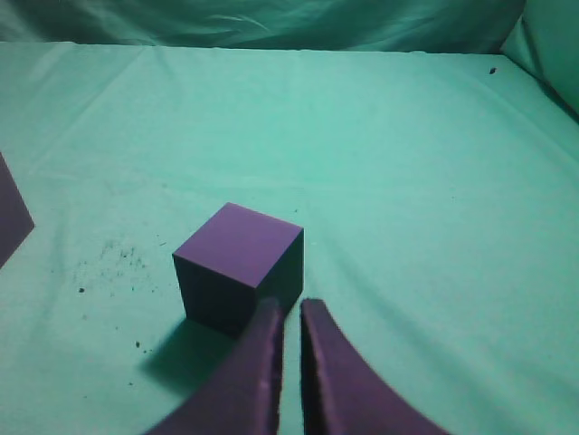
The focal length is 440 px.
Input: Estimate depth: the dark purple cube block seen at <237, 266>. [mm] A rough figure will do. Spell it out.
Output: Two hundred forty millimetres
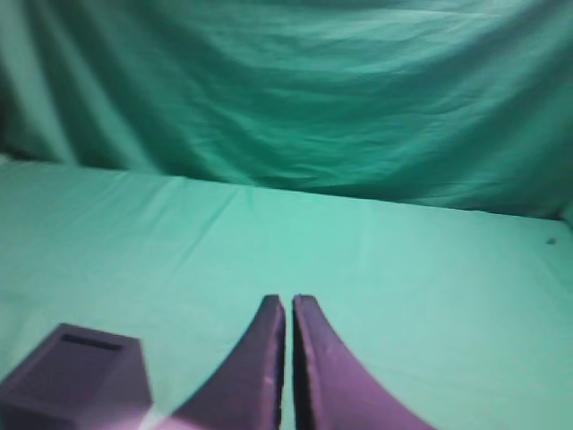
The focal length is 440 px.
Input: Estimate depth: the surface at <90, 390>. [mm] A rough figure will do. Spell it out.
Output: Three hundred thirty millimetres
